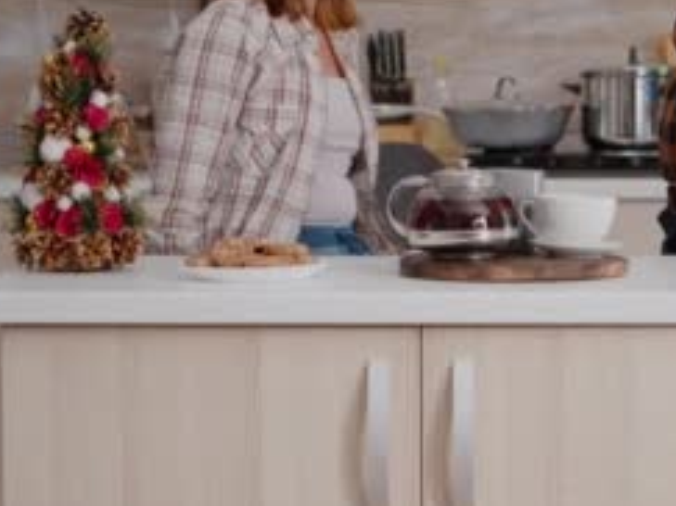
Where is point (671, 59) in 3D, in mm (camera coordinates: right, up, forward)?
(746, 432, 6131)

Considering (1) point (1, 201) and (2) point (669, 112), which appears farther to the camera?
(1) point (1, 201)

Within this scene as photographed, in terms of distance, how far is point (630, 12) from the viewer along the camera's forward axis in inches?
244

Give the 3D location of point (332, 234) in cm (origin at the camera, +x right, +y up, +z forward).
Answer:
(-1, 2, 376)

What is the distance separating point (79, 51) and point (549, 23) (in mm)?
3146

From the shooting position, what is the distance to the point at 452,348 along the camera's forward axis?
114 inches

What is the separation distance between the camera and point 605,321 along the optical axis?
2.87 m

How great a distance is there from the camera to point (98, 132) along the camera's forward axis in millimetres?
3168

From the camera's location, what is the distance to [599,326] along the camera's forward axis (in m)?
2.88

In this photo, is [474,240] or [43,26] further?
[43,26]

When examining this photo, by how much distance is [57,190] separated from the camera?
3118mm

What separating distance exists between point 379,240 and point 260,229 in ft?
1.02

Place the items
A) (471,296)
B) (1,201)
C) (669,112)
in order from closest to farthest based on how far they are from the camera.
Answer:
(471,296)
(669,112)
(1,201)

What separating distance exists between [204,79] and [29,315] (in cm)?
81

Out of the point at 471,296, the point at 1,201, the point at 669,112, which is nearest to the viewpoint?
the point at 471,296

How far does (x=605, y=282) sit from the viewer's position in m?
2.97

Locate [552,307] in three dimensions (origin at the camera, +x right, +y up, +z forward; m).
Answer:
(0.22, -0.06, 2.86)

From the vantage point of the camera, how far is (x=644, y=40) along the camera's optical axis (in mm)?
6207

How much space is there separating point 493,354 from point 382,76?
321cm

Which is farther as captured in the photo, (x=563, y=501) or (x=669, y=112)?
(x=669, y=112)

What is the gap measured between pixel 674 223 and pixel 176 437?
879 millimetres

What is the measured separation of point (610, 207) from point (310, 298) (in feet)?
1.39

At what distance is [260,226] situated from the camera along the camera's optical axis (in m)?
3.65
